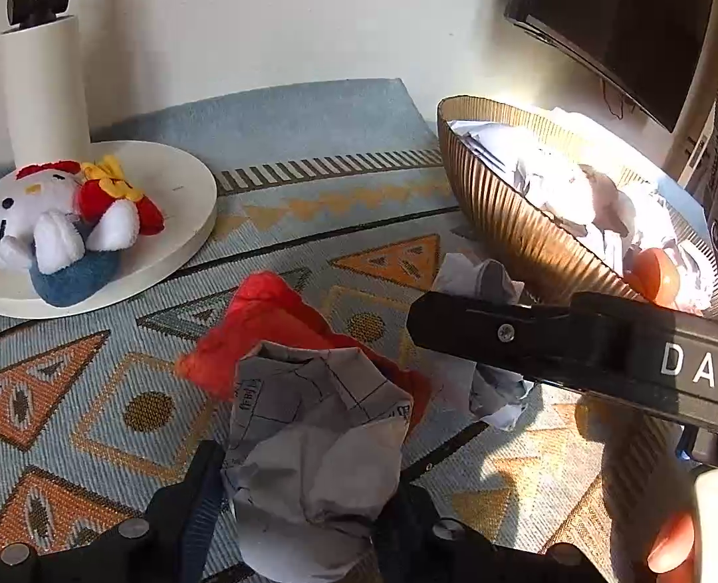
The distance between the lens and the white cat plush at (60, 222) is 10.0 cm.
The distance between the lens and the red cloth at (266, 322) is 14.6 cm.
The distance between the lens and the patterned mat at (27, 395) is 11.4 cm.
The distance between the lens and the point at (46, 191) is 12.2 cm.
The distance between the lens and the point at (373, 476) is 8.9 cm.
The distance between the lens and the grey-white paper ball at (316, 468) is 9.1 cm.
